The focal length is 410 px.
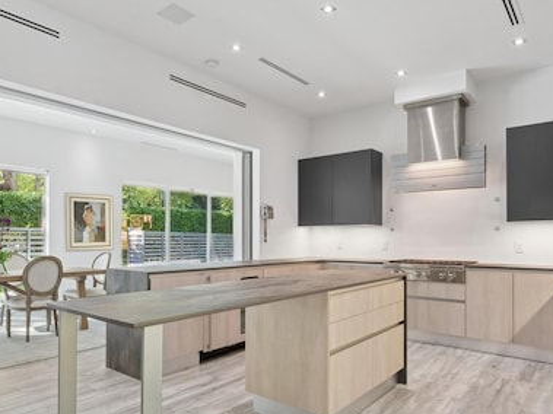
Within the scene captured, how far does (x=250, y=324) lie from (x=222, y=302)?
1010mm

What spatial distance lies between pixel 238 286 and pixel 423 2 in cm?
274

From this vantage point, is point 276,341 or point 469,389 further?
point 469,389

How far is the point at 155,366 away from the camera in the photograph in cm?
149

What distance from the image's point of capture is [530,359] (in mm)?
4170

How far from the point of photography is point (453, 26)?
12.6 feet

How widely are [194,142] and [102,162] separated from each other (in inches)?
119

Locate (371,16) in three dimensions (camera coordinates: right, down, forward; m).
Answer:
(0.82, -1.64, 3.69)

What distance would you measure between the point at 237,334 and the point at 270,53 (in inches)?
117

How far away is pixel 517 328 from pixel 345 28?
11.1 ft

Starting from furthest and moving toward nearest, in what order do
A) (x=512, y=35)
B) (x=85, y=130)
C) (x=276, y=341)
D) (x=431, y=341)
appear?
(x=85, y=130), (x=431, y=341), (x=512, y=35), (x=276, y=341)

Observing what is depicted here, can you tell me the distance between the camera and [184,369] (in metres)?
3.72

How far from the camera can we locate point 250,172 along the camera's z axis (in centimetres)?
586

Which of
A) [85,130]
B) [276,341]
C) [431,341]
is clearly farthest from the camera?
[85,130]

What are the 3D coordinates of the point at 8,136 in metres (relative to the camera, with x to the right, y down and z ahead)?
(-4.24, -1.10, 6.48)

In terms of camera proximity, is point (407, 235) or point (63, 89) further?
point (407, 235)

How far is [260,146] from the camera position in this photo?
571 cm

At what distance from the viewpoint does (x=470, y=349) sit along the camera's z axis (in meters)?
4.54

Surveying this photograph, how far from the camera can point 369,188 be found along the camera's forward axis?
5.58 metres

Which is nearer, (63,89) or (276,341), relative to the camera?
(276,341)

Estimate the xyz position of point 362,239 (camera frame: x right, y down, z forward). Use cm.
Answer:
(125, 49, 602)

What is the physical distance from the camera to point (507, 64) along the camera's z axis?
4.66 m

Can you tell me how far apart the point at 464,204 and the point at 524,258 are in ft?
2.96
